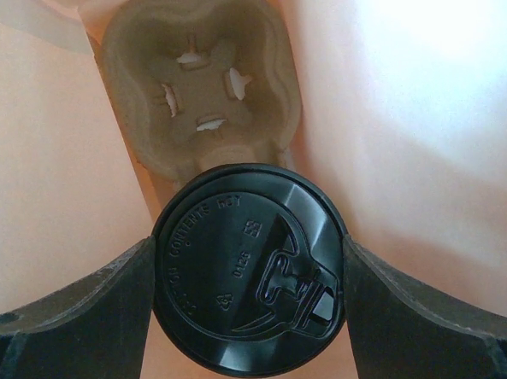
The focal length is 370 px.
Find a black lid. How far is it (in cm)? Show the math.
Location: (249, 232)
Edge pixels: (248, 165), (251, 376)
Size in the image = √((251 − 248)² + (376 − 165)²) = 211 px
Actual size ≈ 8.5 cm
Depth = focal length × actual size / size in the image = 370 × 8.5 / 211 = 14.9 cm
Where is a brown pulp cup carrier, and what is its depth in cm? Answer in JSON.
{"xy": [198, 70], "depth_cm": 18.5}
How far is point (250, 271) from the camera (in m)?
0.144
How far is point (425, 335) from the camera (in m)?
0.076
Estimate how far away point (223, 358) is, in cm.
14.8
